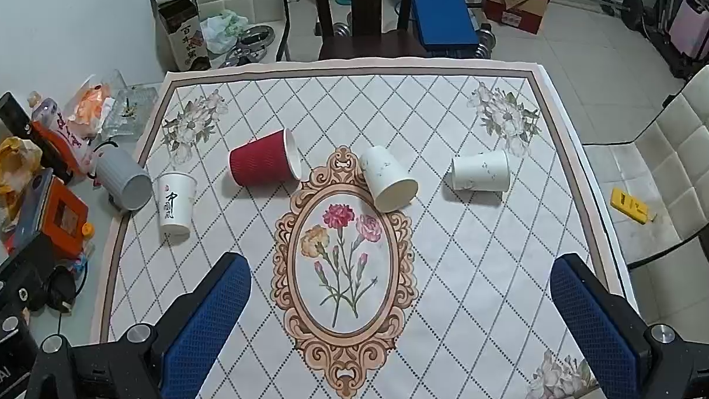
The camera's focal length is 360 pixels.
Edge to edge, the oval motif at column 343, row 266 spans 0.146 meters.
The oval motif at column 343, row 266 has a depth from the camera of 0.508 meters.
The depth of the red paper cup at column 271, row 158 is 0.528 meters.
